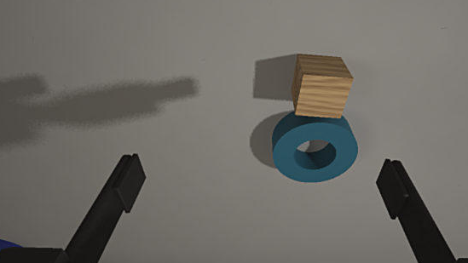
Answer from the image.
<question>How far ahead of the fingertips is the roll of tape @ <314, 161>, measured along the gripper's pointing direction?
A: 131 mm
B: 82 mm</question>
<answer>B</answer>
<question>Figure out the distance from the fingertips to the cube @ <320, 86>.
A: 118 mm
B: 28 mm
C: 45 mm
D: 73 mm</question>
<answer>D</answer>
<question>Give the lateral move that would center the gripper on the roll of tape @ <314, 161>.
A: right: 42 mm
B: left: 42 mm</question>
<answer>A</answer>
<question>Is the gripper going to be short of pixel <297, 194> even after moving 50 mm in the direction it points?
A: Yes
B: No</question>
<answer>A</answer>
